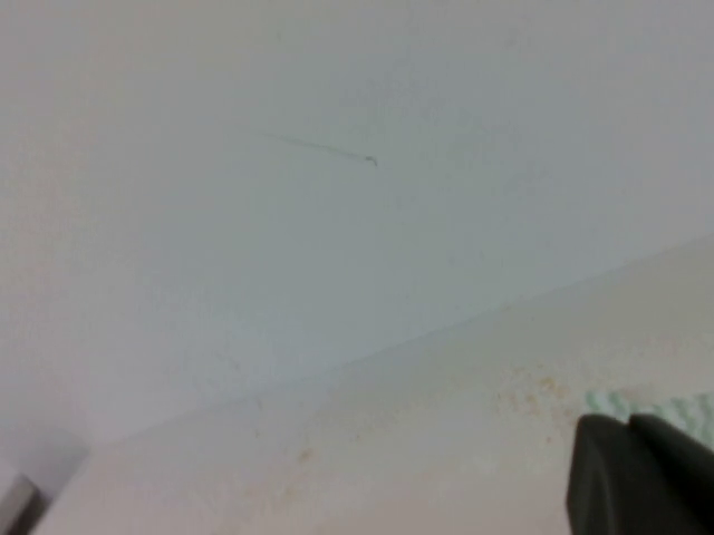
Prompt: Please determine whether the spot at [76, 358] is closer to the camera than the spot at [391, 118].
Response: No.

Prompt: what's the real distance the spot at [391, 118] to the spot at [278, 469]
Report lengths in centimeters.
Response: Estimated: 31.6 cm.

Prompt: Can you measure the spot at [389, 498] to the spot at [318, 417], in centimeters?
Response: Somewhere around 14.8 cm.

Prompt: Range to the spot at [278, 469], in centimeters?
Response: Its depth is about 59.1 cm.

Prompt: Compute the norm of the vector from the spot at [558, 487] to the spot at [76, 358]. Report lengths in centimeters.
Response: I get 52.1 cm.

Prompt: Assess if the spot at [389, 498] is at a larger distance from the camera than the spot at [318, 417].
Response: No.

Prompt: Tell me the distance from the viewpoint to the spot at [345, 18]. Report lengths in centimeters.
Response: That's 51.3 cm.

